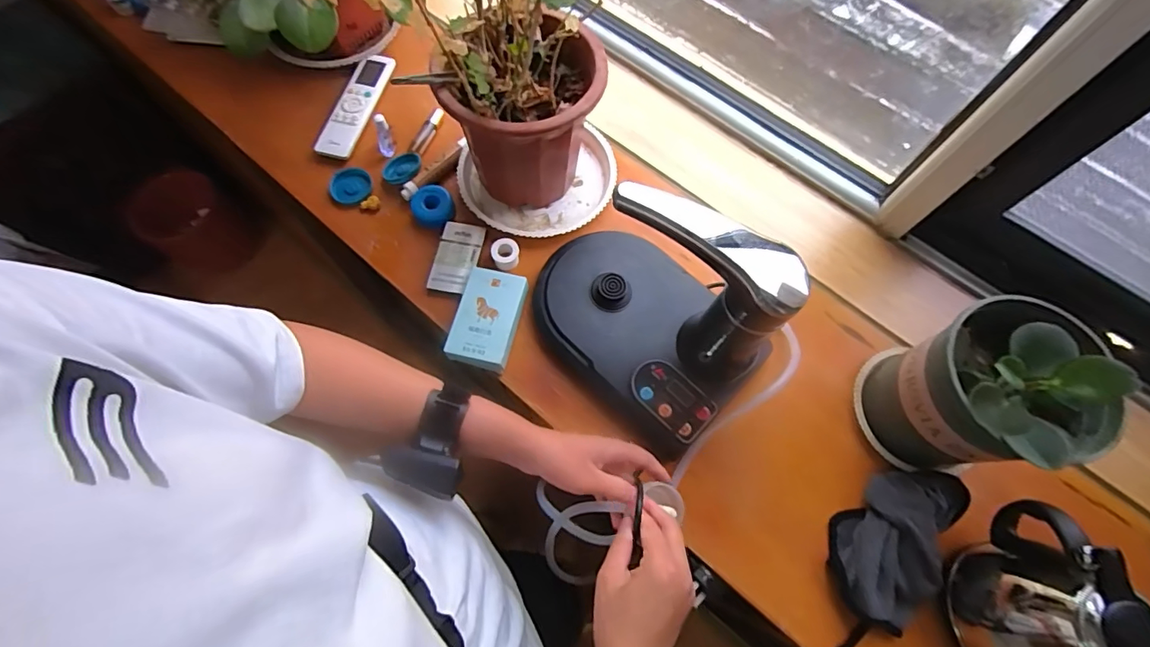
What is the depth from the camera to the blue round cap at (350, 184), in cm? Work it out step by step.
Opposite edges: (328, 187), (372, 187)
Real span across the line of sight ≈ 6.1 cm
Apparent span = 372 - 328 = 44 px
Focal length ≈ 500 px
Depth = focal length * real span / apparent span = 500 * 6.1 / 44 = 69.3 cm
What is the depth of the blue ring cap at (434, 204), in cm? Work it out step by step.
Opposite edges: (409, 206), (455, 207)
Real span across the line of sight ≈ 6.2 cm
Apparent span = sqrt((455 - 409)^2 + (207 - 206)^2) = 46 px
Depth = focal length * real span / apparent span = 500 * 6.2 / 46 = 67.4 cm
